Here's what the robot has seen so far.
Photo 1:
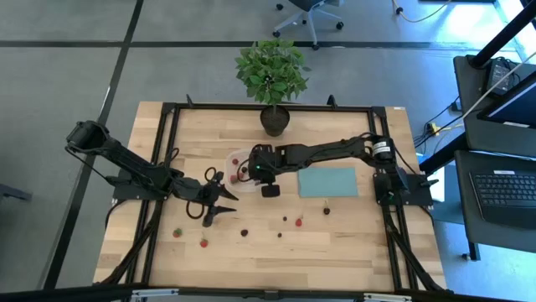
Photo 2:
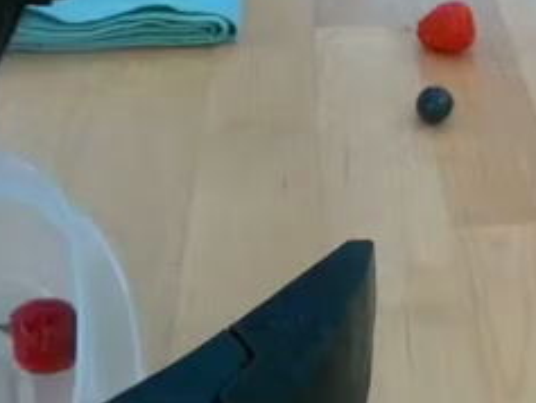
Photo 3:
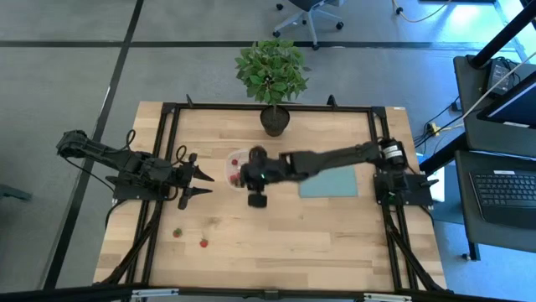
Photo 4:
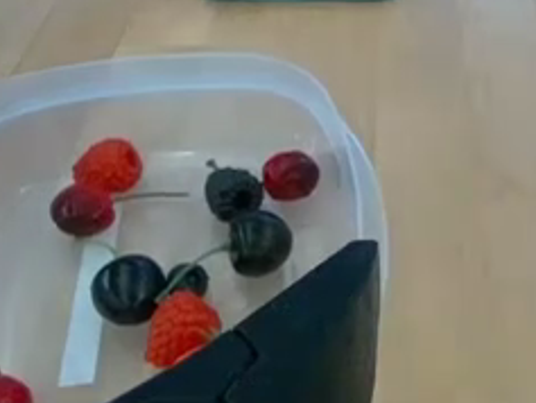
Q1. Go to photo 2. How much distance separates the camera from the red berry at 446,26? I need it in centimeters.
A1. 32.1

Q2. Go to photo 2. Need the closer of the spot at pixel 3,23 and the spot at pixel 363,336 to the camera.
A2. spot at pixel 363,336

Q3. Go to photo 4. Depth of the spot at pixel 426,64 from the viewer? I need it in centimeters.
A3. 38.1

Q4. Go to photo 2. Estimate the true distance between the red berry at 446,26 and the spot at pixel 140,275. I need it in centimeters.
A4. 17.1

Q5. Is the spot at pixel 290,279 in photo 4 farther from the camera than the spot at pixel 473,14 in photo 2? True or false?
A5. false

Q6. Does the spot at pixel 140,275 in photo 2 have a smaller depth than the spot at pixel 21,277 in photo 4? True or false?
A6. true

